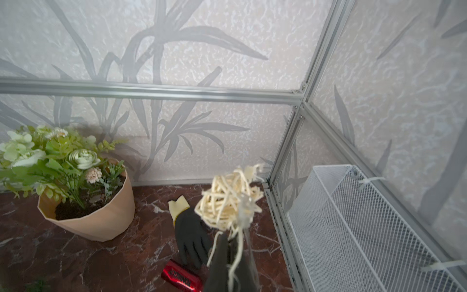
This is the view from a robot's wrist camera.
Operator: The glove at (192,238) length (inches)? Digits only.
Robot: 8.7
